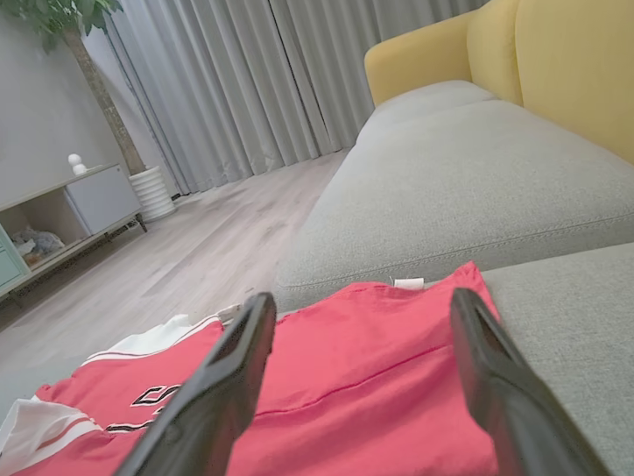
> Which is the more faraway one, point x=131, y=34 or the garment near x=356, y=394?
point x=131, y=34
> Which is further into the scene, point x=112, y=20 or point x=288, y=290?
point x=112, y=20
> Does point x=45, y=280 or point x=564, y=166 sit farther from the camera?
point x=45, y=280
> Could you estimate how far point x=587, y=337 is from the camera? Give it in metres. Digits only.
0.24
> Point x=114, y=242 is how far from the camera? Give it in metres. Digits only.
3.14
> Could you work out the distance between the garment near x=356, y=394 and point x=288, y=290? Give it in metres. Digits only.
0.36
